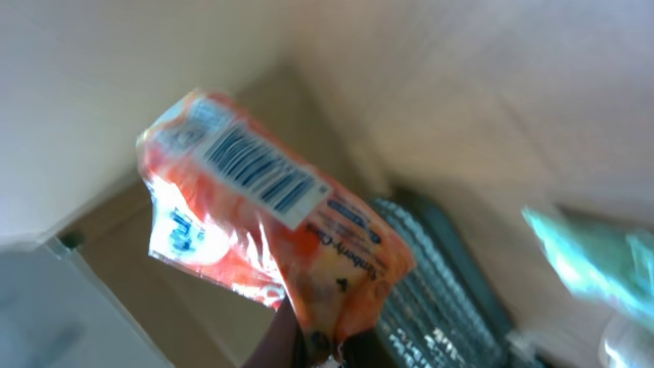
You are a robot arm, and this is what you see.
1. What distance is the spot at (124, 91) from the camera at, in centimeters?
about 51 centimeters
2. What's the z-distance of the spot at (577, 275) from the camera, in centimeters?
about 26 centimeters
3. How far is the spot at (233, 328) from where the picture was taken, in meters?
about 0.96 meters
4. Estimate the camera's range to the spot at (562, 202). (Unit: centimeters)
about 28 centimeters
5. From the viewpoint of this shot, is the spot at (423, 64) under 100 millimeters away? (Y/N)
N
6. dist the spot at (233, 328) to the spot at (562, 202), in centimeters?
about 92 centimeters
